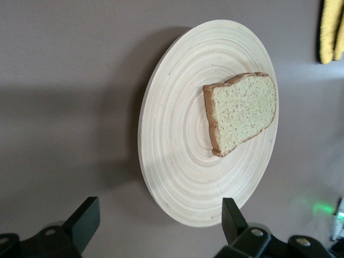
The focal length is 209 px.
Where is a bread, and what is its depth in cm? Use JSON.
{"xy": [242, 113], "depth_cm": 34.3}
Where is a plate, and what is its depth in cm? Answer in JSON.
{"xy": [177, 140], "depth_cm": 29.0}
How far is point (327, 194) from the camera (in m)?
0.899
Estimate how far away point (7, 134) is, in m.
0.186
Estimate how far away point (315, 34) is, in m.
0.567
